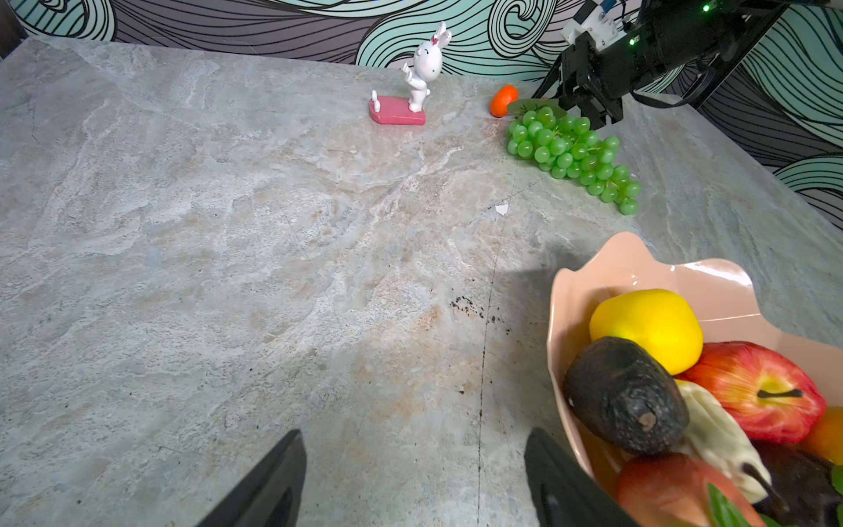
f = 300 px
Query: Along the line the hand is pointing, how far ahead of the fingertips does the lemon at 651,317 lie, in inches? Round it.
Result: 4 inches.
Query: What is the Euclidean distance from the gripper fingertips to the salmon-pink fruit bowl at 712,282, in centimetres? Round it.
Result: 31 centimetres.
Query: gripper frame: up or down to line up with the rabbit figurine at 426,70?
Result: Up.
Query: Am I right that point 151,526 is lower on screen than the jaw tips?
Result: Yes.
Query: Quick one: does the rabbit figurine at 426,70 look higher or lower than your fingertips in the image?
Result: In the image, the rabbit figurine at 426,70 appears higher than the fingertips.
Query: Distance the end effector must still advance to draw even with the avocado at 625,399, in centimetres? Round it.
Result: 4 centimetres.
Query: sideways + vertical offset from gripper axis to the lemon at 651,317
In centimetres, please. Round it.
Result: You'd move 16 centimetres right and 3 centimetres down.
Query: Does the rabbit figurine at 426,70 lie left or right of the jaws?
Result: Right.
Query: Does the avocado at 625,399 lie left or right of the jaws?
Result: Right.
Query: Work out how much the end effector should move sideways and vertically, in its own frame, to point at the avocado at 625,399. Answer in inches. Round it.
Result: 4 inches right and 1 inch down.
